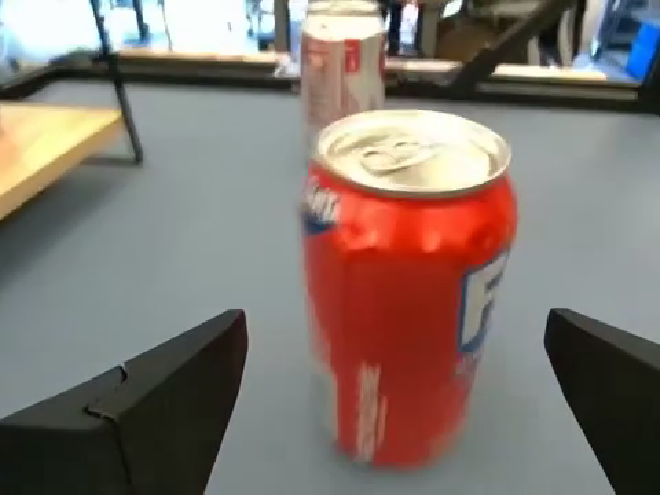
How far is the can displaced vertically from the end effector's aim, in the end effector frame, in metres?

Up: 0.011 m.

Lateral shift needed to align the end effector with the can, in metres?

Right: 0.003 m.

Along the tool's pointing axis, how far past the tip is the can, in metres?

0.009 m.

